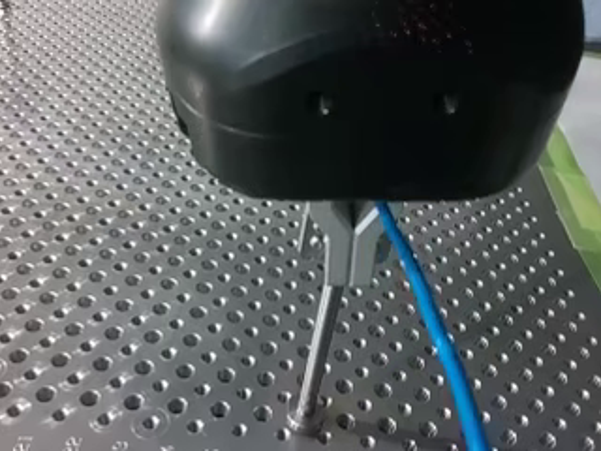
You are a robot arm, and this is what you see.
> Depth of the spot at <215, 280> from the viewer? Report lengths in m.
0.335
> Depth of the spot at <44, 388> from the viewer? Report lengths in m.
0.265
> Depth of the spot at <104, 23> from the viewer? Report lengths in m.
0.630
> Depth of the spot at <224, 403> from the viewer? Report lengths in m.
0.270
> Depth of the spot at <30, 271> from the viewer? Report lengths in m.
0.323
> Depth of the spot at <34, 126> from the viewer? Report lengths in m.
0.444
